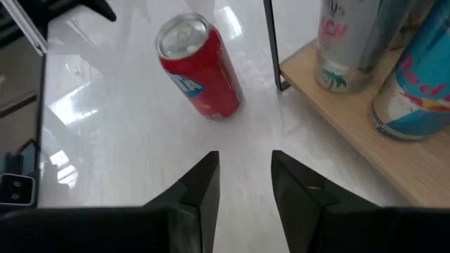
I need the width of the red cola can.
The breadth of the red cola can is about 60 mm.

Give me a length estimate for the red cola can.
In the real world, the longest dimension of the red cola can is about 124 mm.

Give me the depth of the red cola can.
Measured from the camera, the red cola can is 199 mm away.

